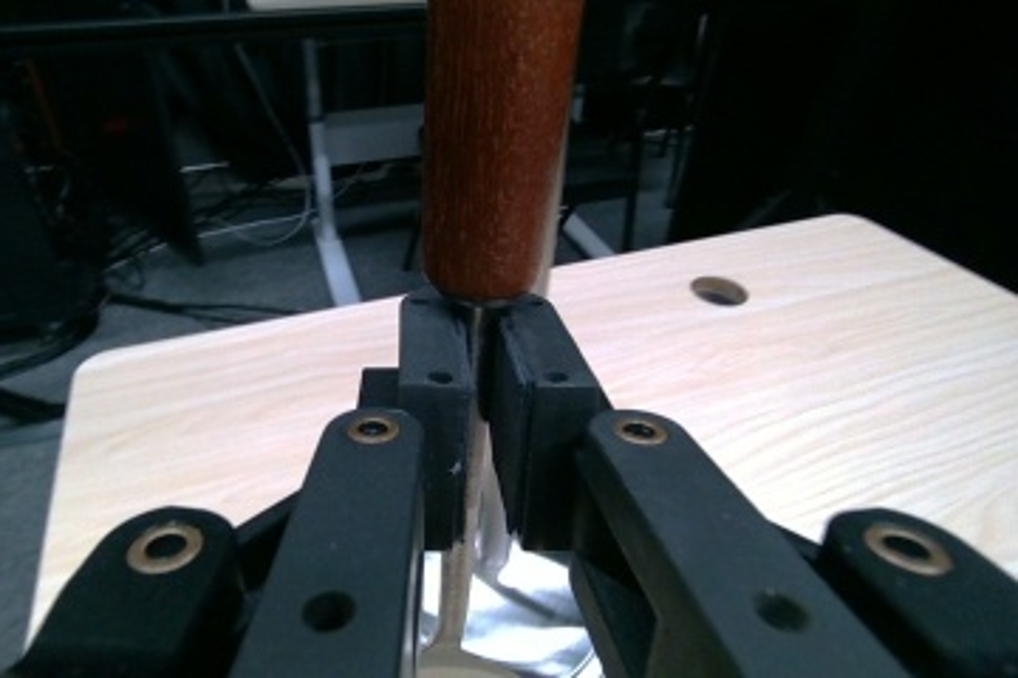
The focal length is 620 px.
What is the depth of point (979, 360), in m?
0.486
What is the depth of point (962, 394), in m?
0.455
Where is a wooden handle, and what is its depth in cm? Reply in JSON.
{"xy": [501, 40], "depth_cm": 8.1}
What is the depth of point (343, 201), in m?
2.121
